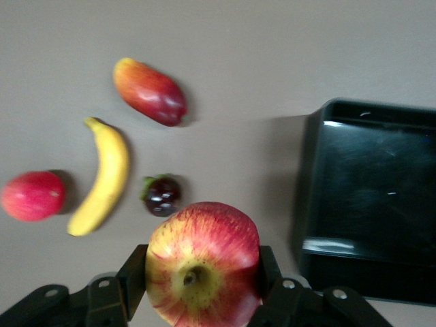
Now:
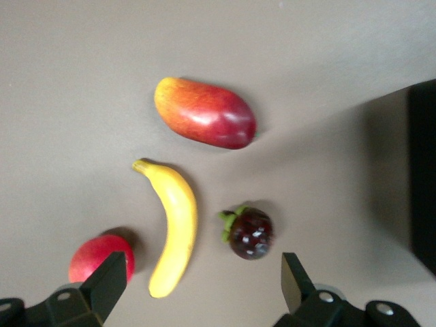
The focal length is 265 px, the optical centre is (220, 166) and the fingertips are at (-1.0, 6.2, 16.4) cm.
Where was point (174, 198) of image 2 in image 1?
[110, 154]
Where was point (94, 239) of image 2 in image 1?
[34, 171]
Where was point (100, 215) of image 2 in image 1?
[46, 156]
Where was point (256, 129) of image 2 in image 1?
[186, 114]
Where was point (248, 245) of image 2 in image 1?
[156, 203]
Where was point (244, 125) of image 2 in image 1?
[176, 108]
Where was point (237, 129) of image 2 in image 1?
[170, 110]
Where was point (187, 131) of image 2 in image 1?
[133, 101]
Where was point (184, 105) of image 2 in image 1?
[133, 80]
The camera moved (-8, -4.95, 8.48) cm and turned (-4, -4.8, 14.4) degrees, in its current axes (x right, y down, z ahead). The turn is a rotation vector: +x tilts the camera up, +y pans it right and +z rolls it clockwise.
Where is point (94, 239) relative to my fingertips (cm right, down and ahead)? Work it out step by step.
In image 1: (34, 171)
Lens distortion: small
Without the rotation = (34, 171) rotated by (4, 4.8, -14.4) degrees = (70, 194)
Parallax in y = 194 − 239 = -45 px
Pixels from centre = 194 − 166 = 28 px
Depth = (focal length × move down − pixels from centre × move ahead) ÷ parallax = (265 × (-4.95) − 28 × 8.48) ÷ (-45) = (-1311.75 − 237.44) ÷ (-45) = -1549.19 ÷ (-45) = 34.4 cm
Right of the camera ≈ -16.5 cm
Down from the camera ≈ 9.6 cm
From the fingertips = (right, down, depth) − fingertips = (-16.5, 9.6, 34.4) − (-1.0, 6.2, 16.4) = (-15.5, 3.4, 18.0) cm
Between the fingers? no
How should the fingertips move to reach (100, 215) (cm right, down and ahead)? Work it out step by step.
In image 1: (46, 156)
Lens distortion: small
Without the rotation = (46, 156) rotated by (4, 4.8, -14.4) degrees = (77, 177)
Parallax in y = 177 − 215 = -38 px
Pixels from centre = 177 − 166 = 11 px
Depth = (focal length × move down − pixels from centre × move ahead) ÷ parallax = (265 × (-4.95) − 11 × 8.48) ÷ (-38) = (-1311.75 − 93.28) ÷ (-38) = -1405.03 ÷ (-38) = 37.0 cm
Right of the camera ≈ -16.9 cm
Down from the camera ≈ 6.9 cm
From the fingertips = (right, down, depth) − fingertips = (-16.9, 6.9, 37.0) − (-1.0, 6.2, 16.4) = (-15.9, 0.7, 20.6) cm
Between the fingers? no
